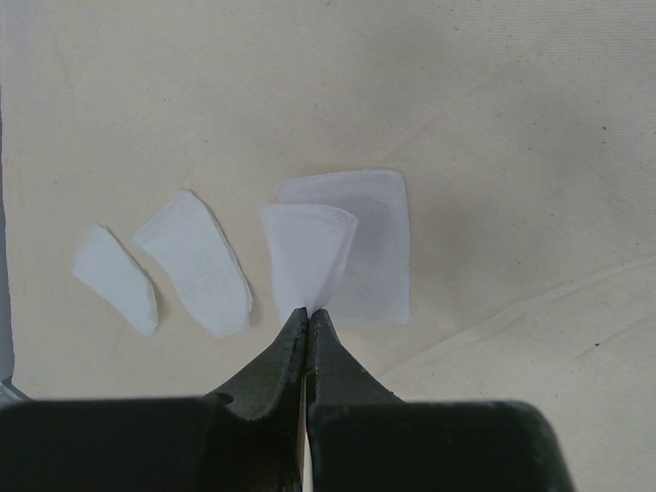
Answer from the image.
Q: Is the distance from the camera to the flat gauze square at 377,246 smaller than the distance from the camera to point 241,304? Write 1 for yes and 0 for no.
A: 1
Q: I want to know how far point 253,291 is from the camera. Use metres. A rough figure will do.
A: around 0.20 metres
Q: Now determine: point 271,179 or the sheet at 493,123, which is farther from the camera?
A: point 271,179
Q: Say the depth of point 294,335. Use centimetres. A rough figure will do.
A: around 11 centimetres
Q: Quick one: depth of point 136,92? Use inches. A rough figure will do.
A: around 7 inches
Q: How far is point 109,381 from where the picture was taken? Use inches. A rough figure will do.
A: around 12 inches
